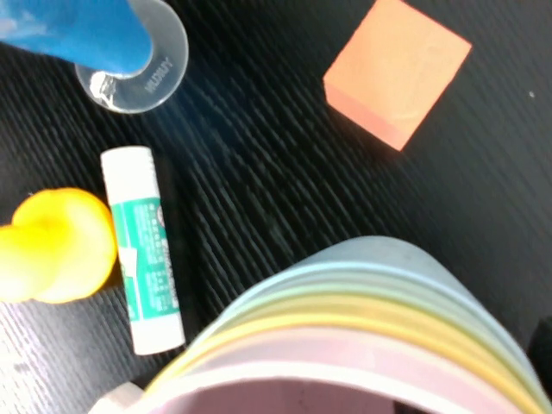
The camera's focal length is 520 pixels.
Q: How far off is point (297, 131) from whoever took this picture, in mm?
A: roughly 224 millimetres
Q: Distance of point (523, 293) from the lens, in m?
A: roughly 0.21 metres
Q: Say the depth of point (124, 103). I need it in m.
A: roughly 0.23 metres
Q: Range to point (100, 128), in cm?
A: roughly 24 centimetres
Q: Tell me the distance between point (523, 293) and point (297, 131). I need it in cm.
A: roughly 11 centimetres
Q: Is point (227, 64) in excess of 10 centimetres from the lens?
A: yes
